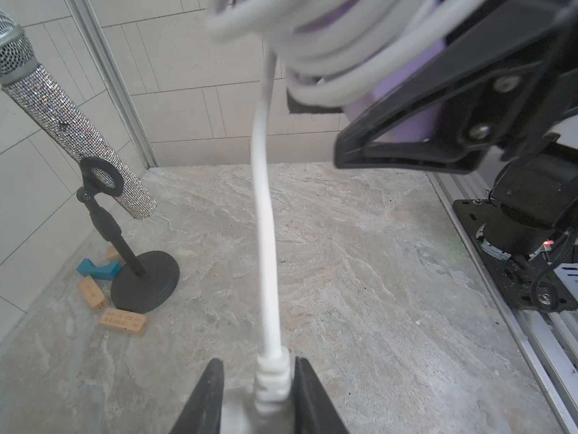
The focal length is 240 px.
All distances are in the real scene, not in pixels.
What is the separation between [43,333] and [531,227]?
2.339ft

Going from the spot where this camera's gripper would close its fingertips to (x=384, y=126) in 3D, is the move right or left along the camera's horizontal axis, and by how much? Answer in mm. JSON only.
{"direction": "right", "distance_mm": 52}

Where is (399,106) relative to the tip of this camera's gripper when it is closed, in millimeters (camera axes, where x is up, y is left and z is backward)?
(95, -55, -12)

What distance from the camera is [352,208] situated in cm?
50.5

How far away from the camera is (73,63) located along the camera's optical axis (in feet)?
1.515

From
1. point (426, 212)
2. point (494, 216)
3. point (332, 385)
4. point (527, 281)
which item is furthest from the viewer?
point (426, 212)

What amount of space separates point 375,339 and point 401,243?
17.3cm

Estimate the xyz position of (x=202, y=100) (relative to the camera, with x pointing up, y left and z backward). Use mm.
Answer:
(274, 221, -599)

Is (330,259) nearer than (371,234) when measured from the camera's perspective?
Yes

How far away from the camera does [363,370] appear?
0.298m

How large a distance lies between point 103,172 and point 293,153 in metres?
0.491

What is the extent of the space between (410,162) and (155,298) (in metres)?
0.375

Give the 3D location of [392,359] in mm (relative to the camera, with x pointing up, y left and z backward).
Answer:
(-164, -124, -309)

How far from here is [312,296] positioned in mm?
368

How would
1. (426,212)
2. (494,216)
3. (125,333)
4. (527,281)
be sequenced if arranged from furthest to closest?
(426,212)
(494,216)
(527,281)
(125,333)

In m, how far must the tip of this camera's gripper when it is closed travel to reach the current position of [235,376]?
0.244

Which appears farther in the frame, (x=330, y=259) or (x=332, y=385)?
(x=330, y=259)

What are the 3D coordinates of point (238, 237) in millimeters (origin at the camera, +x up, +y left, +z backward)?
(-38, 100, -456)

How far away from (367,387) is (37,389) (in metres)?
0.423

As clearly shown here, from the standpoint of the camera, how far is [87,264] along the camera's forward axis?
0.389 metres

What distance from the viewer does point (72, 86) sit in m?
0.457

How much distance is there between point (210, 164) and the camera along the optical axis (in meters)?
0.708

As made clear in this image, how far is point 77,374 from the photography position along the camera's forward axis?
285 millimetres

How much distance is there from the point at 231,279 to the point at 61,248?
360 millimetres

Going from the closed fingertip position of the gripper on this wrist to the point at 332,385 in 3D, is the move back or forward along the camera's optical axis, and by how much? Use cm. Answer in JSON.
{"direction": "forward", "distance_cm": 19.4}

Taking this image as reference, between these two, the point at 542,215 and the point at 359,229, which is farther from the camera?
the point at 359,229

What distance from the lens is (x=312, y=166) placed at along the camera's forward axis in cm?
62.2
